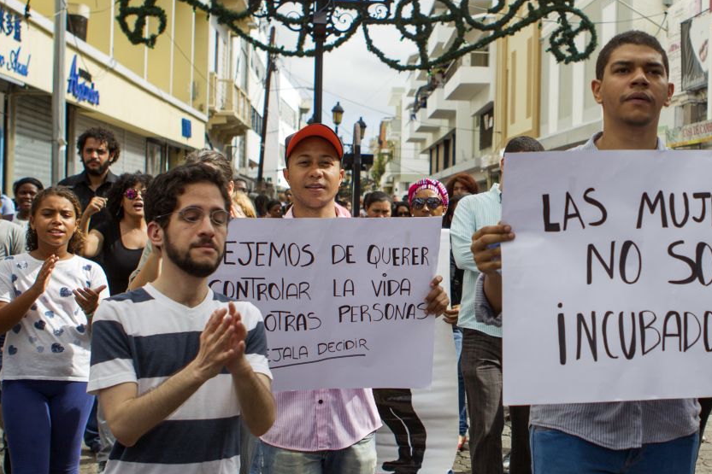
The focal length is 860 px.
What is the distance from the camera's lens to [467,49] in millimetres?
9105

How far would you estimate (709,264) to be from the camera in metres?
2.49

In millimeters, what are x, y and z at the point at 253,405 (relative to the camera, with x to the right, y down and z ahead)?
(-280, 460, 2377)

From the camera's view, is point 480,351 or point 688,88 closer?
point 480,351

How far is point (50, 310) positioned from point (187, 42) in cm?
2191

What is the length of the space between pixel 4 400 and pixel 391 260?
82.7 inches

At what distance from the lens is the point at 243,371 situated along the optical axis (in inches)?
89.6

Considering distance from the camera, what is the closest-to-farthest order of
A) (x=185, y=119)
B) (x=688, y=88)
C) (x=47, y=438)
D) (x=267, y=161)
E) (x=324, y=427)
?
(x=324, y=427), (x=47, y=438), (x=688, y=88), (x=185, y=119), (x=267, y=161)

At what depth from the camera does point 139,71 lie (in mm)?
20696

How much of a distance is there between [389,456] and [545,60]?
27051 mm

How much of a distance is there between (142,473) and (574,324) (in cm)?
126

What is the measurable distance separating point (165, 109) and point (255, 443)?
19147mm

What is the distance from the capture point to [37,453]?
13.1 feet

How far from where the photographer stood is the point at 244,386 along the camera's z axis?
2.32 meters

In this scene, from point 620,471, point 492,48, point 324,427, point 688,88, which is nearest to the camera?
point 620,471

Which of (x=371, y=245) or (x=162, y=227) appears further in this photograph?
(x=371, y=245)

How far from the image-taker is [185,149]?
26582 mm

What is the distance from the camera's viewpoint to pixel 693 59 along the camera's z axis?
18335 millimetres

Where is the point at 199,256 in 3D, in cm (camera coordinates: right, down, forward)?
(-43, 5, 242)

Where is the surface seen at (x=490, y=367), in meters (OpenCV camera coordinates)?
(0.73, 0.71, 4.67)

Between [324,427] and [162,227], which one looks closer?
[162,227]

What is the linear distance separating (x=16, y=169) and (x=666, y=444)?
42.5 ft

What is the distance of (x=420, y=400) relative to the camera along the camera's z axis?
5.24 m
